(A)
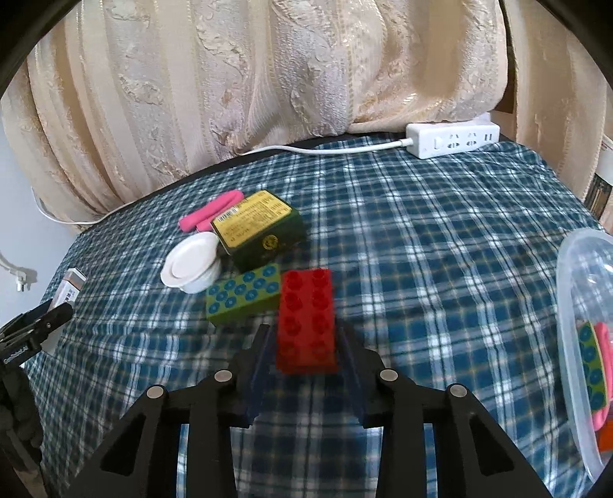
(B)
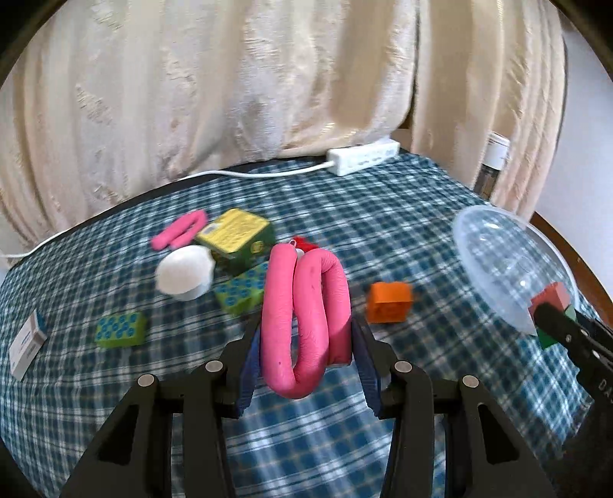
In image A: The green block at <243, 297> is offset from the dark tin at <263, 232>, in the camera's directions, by 1.0 centimetres to the left, 4.8 centimetres down and 1.9 centimetres back.
